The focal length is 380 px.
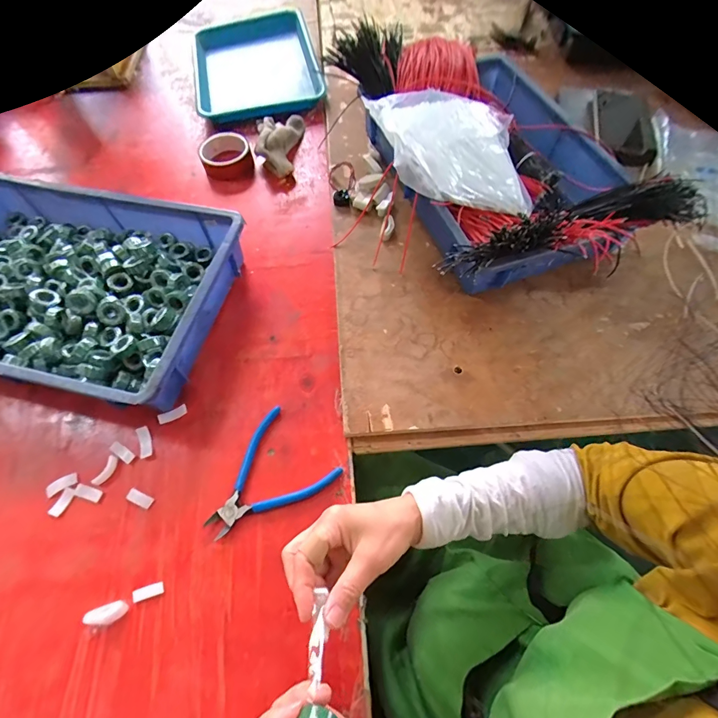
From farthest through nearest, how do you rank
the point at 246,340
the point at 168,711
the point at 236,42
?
the point at 236,42
the point at 246,340
the point at 168,711

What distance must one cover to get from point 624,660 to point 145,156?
36.46 inches

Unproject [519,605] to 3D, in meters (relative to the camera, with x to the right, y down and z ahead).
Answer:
(0.173, 0.266, 0.413)

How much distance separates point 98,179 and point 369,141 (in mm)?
480

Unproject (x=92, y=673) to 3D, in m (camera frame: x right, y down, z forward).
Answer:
(-0.251, 0.296, 0.360)

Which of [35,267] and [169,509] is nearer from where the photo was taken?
[169,509]

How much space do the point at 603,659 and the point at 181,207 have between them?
65.4 centimetres

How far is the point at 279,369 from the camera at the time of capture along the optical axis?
0.499 metres

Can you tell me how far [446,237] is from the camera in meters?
0.512

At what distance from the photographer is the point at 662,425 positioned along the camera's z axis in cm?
47.6

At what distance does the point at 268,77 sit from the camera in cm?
82.5

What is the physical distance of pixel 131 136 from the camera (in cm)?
73.6

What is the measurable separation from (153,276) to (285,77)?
57.9 cm

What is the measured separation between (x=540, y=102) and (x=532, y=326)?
0.432m

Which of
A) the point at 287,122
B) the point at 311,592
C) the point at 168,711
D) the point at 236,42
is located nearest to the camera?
the point at 311,592

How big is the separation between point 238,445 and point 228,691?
23.0 cm

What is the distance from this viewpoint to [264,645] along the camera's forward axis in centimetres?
36.7

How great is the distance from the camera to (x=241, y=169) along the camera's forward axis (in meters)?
0.677

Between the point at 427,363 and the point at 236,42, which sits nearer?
the point at 427,363

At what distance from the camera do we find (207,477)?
0.442 meters

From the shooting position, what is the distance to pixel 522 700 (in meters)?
0.301

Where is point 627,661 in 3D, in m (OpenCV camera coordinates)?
(0.183, 0.207, 0.261)
